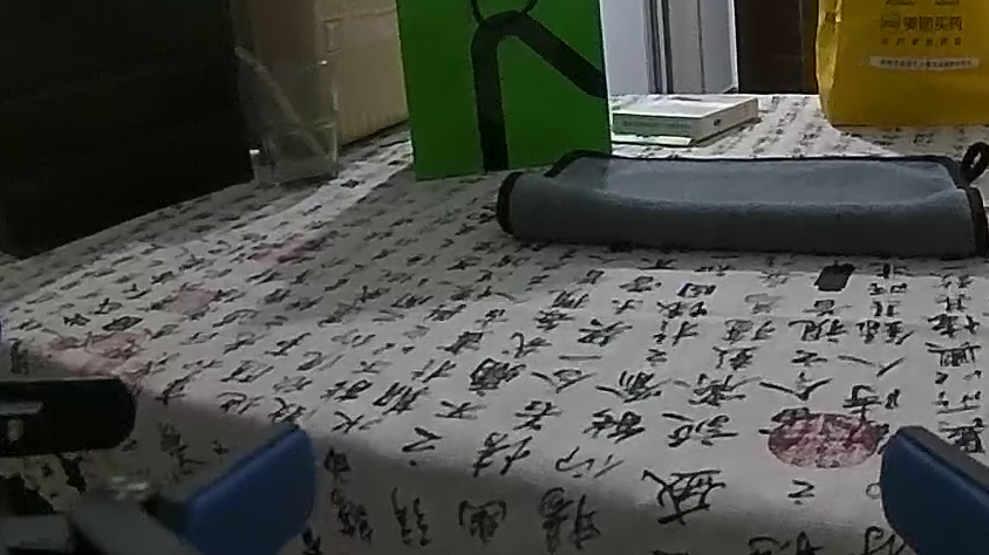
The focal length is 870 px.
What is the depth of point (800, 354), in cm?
37.1
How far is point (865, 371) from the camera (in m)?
0.35
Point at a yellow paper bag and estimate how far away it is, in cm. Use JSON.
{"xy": [907, 46], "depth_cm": 77.7}
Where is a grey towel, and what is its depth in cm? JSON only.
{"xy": [868, 204], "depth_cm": 48.3}
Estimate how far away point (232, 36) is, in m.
0.74
